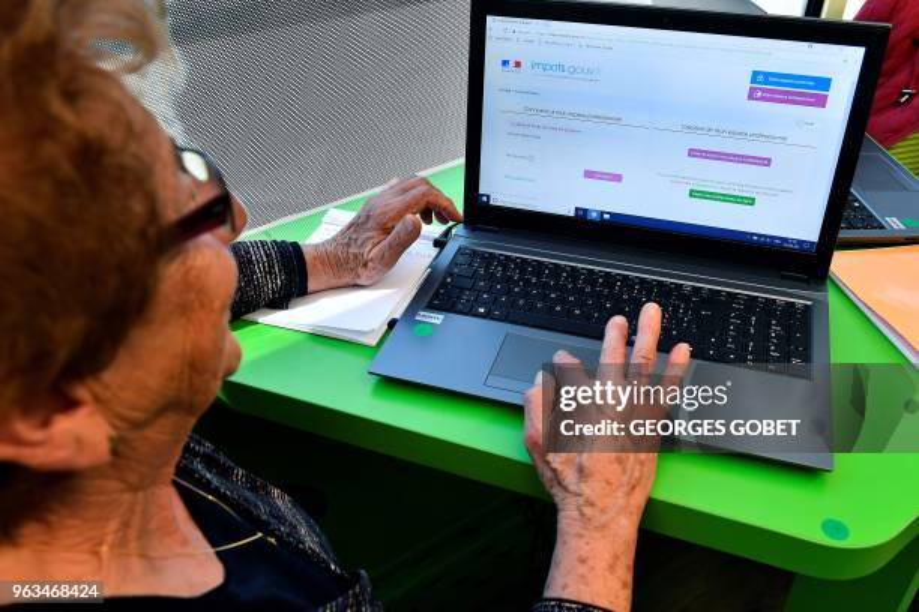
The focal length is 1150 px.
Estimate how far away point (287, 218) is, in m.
1.248
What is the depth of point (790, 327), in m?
1.027
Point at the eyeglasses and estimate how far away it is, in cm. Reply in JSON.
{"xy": [209, 207], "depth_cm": 76.0}
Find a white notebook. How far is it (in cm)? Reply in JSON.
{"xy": [356, 300], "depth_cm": 110.6}
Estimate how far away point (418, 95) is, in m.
1.286
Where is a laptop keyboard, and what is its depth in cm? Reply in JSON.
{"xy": [625, 296], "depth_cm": 106.9}
